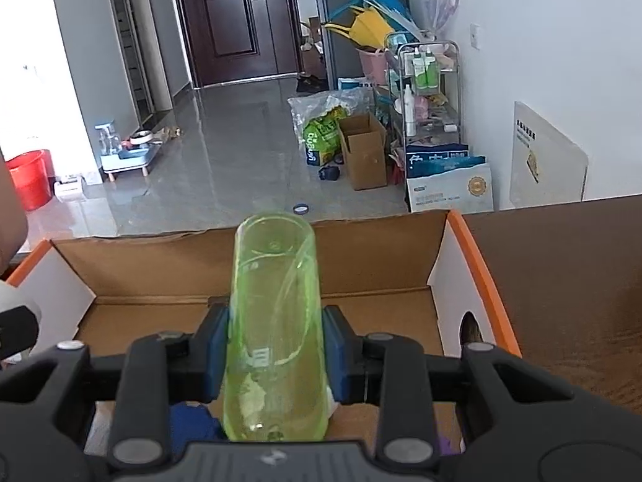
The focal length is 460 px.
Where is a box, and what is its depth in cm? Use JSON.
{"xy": [361, 135], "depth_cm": 201.7}
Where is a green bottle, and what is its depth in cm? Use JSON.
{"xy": [275, 389], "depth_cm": 11.2}
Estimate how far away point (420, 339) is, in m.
0.294
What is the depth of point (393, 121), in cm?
205.8
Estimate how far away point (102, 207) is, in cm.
244.4
